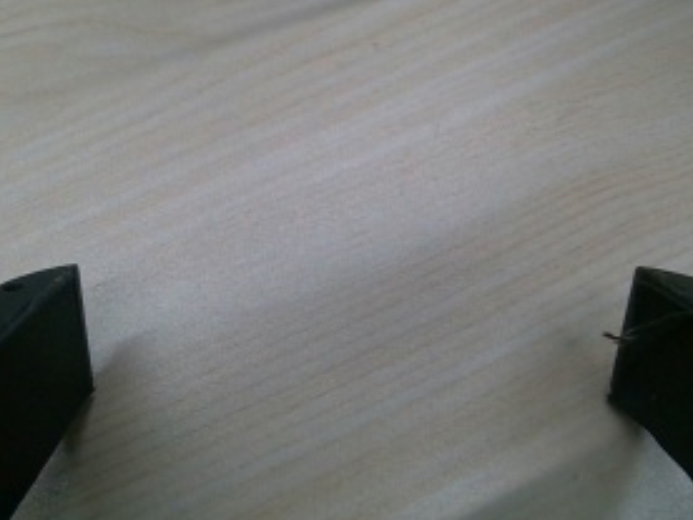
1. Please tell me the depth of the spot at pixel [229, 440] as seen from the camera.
Somewhere near 9.3 centimetres.
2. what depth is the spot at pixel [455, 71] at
Roughly 13.4 centimetres from the viewpoint.
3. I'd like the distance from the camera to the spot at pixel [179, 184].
About 11.5 centimetres from the camera.
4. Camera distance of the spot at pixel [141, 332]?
10.0 centimetres.
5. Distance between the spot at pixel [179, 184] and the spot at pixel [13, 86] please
roughly 5.2 centimetres
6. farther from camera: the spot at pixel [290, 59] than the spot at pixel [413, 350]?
yes
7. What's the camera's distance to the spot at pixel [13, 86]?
Somewhere near 12.4 centimetres.
